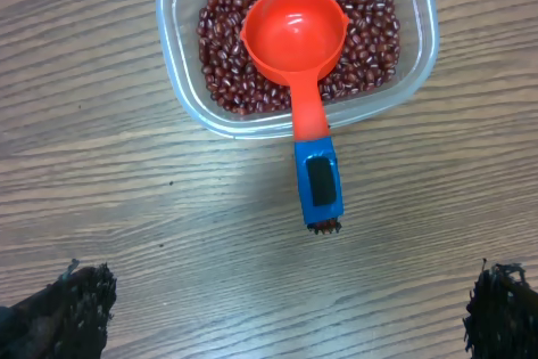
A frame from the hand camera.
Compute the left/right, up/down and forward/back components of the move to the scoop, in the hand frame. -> 0.2 centimeters left, 4.4 centimeters up, 19.4 centimeters forward
